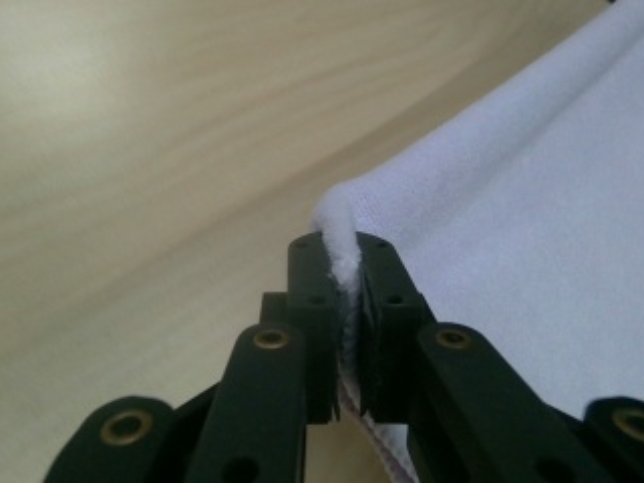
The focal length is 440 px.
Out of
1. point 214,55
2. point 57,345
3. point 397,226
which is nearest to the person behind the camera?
point 57,345

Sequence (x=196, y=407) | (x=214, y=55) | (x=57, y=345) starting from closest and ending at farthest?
(x=196, y=407)
(x=57, y=345)
(x=214, y=55)

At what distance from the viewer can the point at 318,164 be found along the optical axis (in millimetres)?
209

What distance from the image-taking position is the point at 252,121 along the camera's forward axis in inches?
8.33

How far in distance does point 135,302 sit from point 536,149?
0.190 m

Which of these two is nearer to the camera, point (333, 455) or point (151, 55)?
point (333, 455)

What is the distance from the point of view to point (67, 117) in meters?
0.179

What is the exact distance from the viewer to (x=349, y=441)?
144mm

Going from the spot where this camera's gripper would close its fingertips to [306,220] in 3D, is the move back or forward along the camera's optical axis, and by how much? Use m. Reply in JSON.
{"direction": "forward", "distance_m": 0.075}

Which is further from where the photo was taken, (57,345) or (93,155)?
(93,155)

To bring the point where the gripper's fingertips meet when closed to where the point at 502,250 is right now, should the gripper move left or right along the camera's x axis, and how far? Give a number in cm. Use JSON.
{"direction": "right", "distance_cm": 7.0}

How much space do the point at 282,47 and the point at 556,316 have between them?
0.200 meters

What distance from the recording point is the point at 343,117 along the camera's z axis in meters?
0.235

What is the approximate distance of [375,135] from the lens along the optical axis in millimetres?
235

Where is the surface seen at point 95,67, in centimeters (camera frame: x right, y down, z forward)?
(-10.8, -8.3, 20.0)

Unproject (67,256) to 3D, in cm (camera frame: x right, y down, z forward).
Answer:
(-8.9, 0.5, 14.6)

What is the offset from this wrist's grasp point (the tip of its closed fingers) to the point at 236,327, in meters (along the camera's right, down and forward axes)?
(-0.033, 0.023, 0.039)

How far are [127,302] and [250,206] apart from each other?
0.209ft

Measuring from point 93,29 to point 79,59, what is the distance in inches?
1.03

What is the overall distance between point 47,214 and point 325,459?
5.07 inches

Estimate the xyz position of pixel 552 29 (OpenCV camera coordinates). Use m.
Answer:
(0.202, -0.187, 0.394)

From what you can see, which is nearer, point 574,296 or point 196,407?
point 196,407

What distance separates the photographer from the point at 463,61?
31.2cm

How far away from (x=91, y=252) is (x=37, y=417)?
5.6 cm

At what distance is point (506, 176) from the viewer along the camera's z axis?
198mm

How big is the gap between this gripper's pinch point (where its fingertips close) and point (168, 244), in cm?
7.7

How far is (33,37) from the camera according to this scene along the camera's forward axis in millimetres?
199
